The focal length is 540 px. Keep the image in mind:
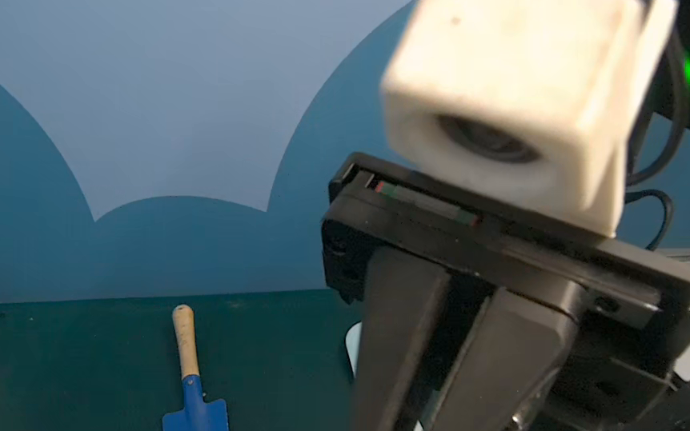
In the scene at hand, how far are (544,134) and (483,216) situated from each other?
0.085m

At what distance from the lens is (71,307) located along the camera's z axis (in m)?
0.619

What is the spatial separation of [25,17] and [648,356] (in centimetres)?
58.1

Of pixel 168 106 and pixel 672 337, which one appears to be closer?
pixel 672 337

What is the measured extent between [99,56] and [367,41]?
0.886 ft

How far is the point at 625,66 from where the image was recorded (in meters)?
0.074

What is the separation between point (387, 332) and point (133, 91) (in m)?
0.498

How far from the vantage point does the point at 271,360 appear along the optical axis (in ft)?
1.822

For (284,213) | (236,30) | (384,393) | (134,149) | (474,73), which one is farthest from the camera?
(284,213)

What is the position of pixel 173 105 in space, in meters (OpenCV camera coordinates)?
(-0.185, -0.106, 0.568)

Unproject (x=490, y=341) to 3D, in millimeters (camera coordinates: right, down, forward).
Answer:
(36, 30, 135)

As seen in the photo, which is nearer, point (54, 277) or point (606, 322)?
point (606, 322)

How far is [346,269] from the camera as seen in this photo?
0.174 meters

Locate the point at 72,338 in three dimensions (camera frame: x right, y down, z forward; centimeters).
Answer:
(-31.0, 13.1, 57.9)

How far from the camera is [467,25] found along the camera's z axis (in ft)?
0.254

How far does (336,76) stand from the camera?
0.566 m

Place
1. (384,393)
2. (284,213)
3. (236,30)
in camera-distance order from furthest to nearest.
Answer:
(284,213) > (236,30) > (384,393)

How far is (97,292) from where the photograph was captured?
2.213 feet

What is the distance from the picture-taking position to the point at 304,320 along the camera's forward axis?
60.3cm

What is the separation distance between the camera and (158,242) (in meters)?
0.646

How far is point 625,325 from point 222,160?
51.1cm
